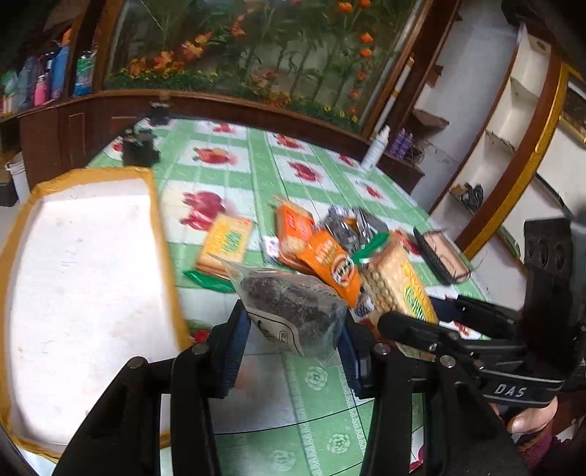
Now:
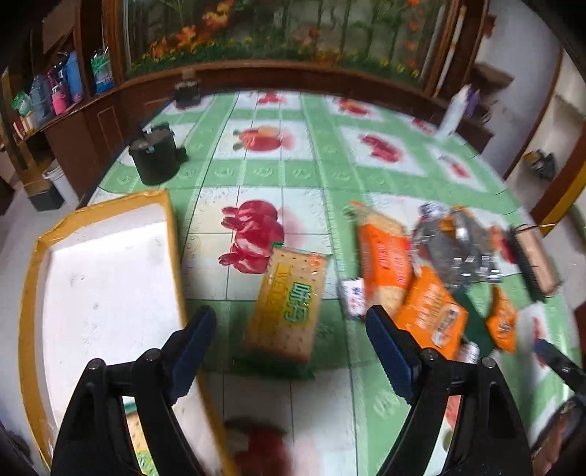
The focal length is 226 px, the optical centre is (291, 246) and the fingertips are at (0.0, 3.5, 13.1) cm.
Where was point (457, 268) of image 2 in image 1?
[353, 241]
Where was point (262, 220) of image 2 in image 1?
[210, 203]
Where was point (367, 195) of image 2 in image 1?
[288, 197]
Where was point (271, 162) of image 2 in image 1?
[219, 171]
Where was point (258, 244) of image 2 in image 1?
[207, 215]
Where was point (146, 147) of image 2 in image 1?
[135, 141]
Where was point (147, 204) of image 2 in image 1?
[134, 177]
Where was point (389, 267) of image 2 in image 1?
[295, 228]
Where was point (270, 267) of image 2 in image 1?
[214, 223]
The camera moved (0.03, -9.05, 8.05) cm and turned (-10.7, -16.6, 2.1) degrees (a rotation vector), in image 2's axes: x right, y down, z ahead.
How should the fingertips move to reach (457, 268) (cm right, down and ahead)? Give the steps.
In image 1: (353, 241)
Lens distortion: too large to triangulate
Estimated depth ≈ 18.8 cm
Right of the camera ≈ 17.3 cm
Down from the camera ≈ 2.4 cm
From the fingertips = (right, down, depth) − fingertips = (17.3, 2.4, 18.8) − (0.0, 3.5, 13.1) = (17.3, -1.1, 5.7) cm
Is that point where the fingertips would close? no
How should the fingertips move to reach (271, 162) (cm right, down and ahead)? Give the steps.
In image 1: (219, 171)
Lens distortion: too large to triangulate
Estimated depth ≈ 28.4 cm
Right of the camera ≈ -2.7 cm
Down from the camera ≈ -11.1 cm
From the fingertips = (right, down, depth) − fingertips = (-2.7, -11.1, 28.4) − (0.0, 3.5, 13.1) = (-2.7, -14.6, 15.3) cm
Is that point where the fingertips would close? no
